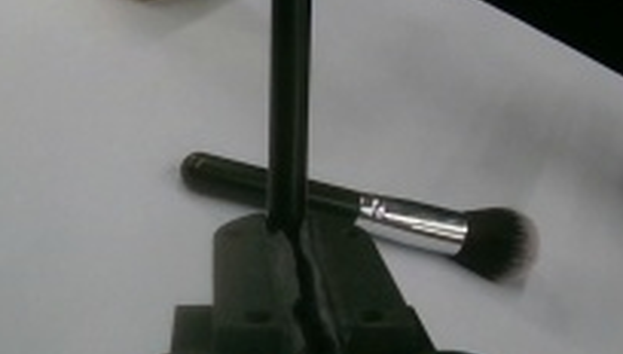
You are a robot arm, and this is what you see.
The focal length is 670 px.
Q: From where this photo was taken, how far away is point [413, 257]? Use millimetres. Leave out the unit.
A: 306
Q: Would you say point [53, 270] is behind point [145, 74], depth-wise, from the camera's view?
A: no
Q: Which of point [328, 172] and point [7, 202] is the camera farther from?
A: point [328, 172]
Q: How do point [367, 44] and point [462, 160] compare, which is closer to the camera?
A: point [462, 160]
